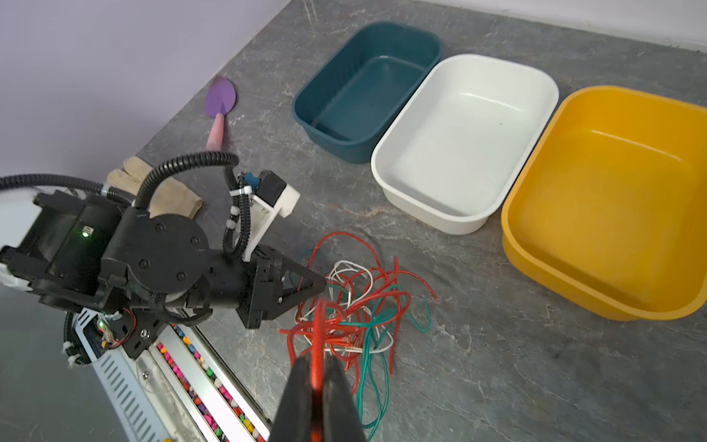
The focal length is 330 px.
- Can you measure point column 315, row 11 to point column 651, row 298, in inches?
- 29.4 in
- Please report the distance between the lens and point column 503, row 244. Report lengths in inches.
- 16.9 in
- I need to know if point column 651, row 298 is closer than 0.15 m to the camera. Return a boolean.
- false
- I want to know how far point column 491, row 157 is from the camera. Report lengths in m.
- 0.478 m
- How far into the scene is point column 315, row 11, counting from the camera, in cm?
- 72.5 cm
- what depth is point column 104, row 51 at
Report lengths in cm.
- 54.4 cm
